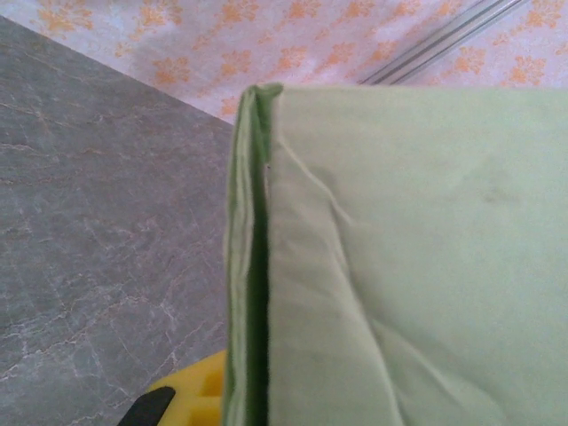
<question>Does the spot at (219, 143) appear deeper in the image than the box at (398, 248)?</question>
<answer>yes</answer>
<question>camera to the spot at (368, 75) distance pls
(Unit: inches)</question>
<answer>26.8</answer>
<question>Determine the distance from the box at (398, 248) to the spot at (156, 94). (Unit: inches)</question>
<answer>19.5</answer>
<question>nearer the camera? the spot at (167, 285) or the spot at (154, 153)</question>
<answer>spot at (167, 285)</answer>
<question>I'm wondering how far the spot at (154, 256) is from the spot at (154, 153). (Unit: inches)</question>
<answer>5.5</answer>
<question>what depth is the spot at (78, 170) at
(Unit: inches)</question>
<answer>12.2</answer>
